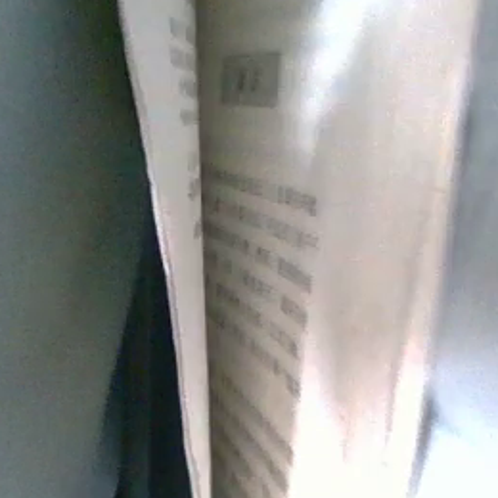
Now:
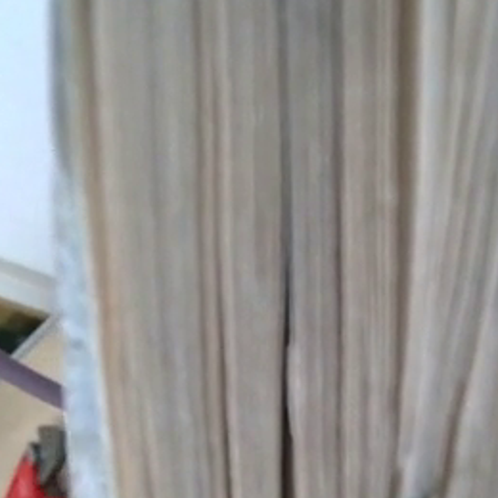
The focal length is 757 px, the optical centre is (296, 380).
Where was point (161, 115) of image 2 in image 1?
moved
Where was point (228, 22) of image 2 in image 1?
moved
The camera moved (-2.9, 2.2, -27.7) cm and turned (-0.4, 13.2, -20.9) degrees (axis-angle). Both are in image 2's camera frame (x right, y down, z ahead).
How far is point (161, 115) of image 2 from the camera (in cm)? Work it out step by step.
Same point in image 1: it moved, so can't triangulate
Depth ≈ 5.2 cm
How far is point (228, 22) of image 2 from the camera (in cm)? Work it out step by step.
Same point in image 1: it moved, so can't triangulate
Depth ≈ 5.0 cm
